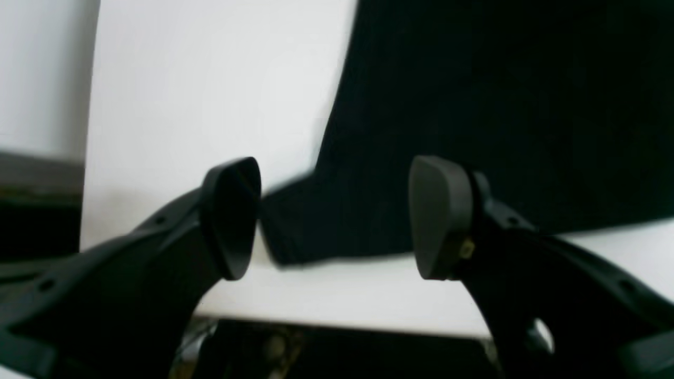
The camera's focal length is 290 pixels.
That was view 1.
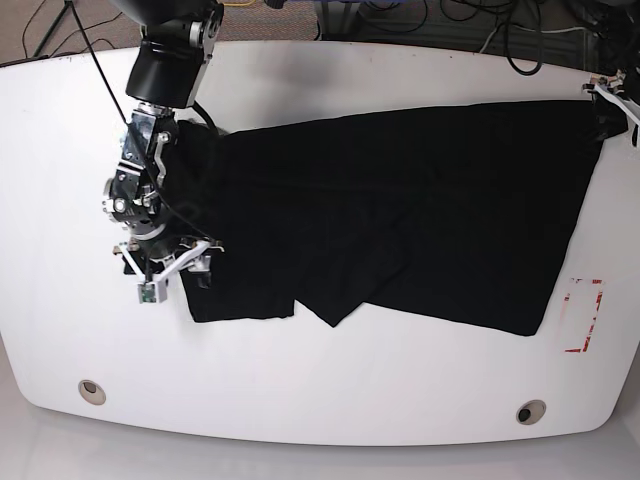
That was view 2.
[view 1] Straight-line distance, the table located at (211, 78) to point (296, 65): 7.3 centimetres.
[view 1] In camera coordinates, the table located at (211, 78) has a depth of 23.0 centimetres.
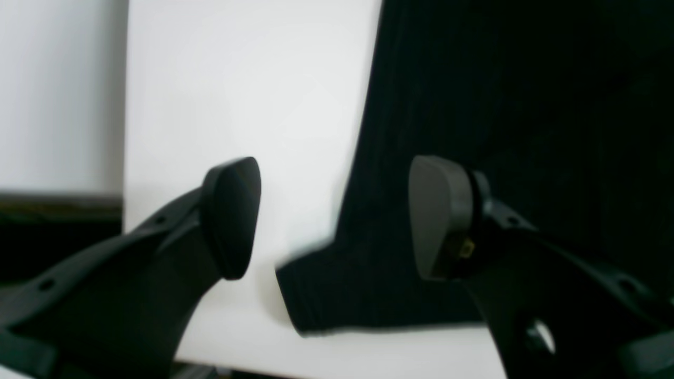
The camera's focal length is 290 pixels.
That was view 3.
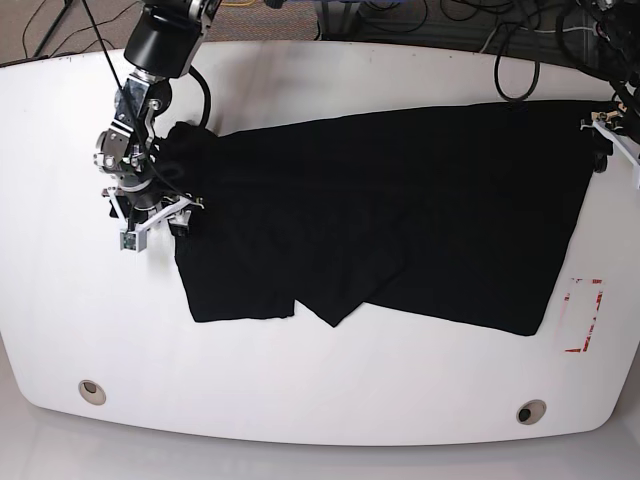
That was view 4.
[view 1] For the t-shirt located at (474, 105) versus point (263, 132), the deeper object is point (263, 132).
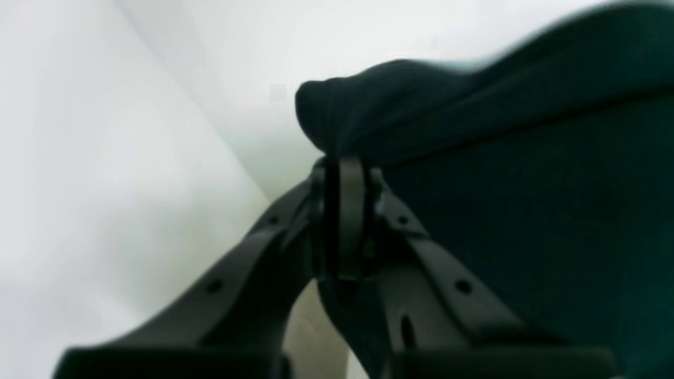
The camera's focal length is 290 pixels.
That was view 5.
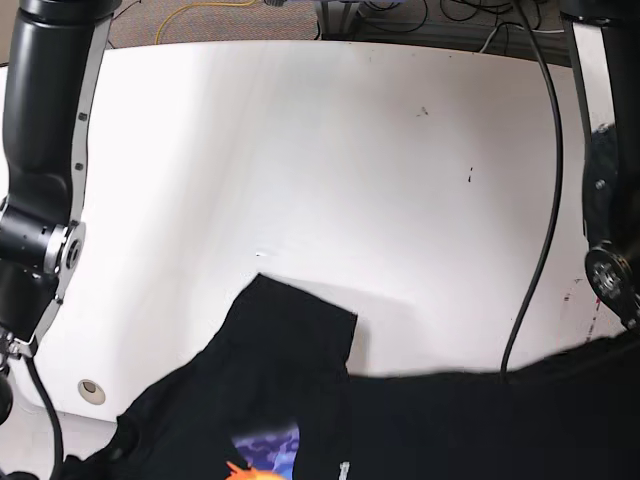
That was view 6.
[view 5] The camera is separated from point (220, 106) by 59.0 centimetres.
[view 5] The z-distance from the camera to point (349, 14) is 46.5 centimetres.
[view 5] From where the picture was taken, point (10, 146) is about 34.2 centimetres away.
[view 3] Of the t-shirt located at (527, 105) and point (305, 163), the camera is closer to the t-shirt located at (527, 105).
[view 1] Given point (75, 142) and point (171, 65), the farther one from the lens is point (75, 142).
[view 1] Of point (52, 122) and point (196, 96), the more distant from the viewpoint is point (52, 122).
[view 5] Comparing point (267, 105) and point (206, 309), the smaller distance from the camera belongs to point (206, 309).
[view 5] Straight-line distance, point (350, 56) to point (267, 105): 19.6 centimetres.
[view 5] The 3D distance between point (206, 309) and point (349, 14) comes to 51.7 centimetres.
